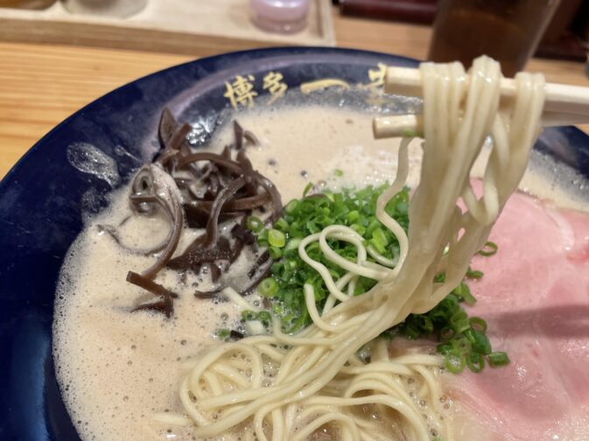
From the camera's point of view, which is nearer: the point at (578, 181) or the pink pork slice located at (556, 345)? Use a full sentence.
Of the pink pork slice located at (556, 345) and the point at (578, 181), the one nearer the lens is the pink pork slice located at (556, 345).
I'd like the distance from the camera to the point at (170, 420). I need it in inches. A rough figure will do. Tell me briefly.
The point at (170, 420) appears at a camera distance of 8in.
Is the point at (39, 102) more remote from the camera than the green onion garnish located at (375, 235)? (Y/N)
Y.
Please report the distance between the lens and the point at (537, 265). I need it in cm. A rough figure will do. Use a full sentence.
Along the camera's viewing axis, the point at (537, 265) is 24cm out.
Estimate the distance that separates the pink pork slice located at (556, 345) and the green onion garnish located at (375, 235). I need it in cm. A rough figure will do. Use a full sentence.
Measured point to point, the pink pork slice located at (556, 345) and the green onion garnish located at (375, 235) are 7cm apart.
